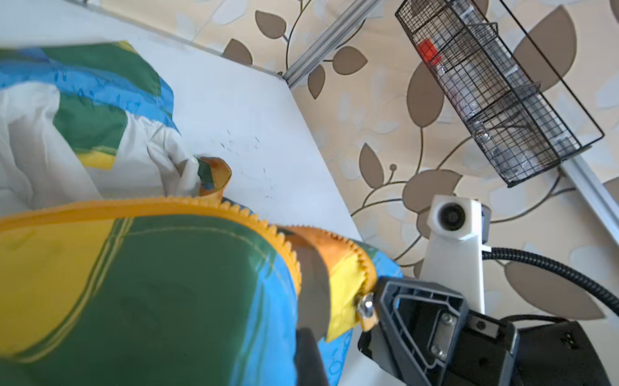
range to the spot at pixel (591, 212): 56.7 cm
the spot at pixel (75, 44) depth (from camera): 37.4 cm
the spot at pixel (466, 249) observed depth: 26.4 cm
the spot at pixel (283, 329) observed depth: 8.1 cm
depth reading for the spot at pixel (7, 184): 23.3 cm
